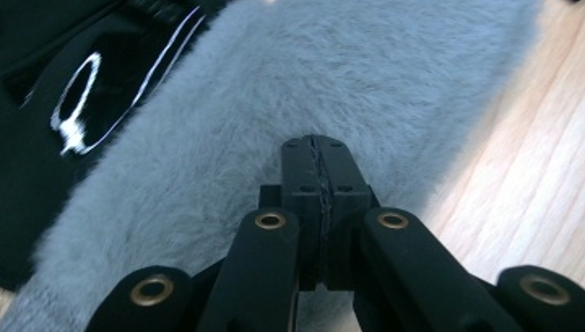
**Question:** What's the distance from my viewpoint to the surface at (145, 12)?
**Answer:** 13.7 cm

**Question:** Guess how far the surface at (125, 28) is from the lens.
**Answer:** 13.7 cm

**Question:** Need depth of the surface at (437, 39) from the camera.
**Answer:** 12.1 cm

**Question:** The surface at (125, 28) to the surface at (452, 331), how far?
**Answer:** 14.6 cm

**Question:** Which is the closer of the two, the surface at (338, 308) or the surface at (452, 331)?
**Answer:** the surface at (452, 331)

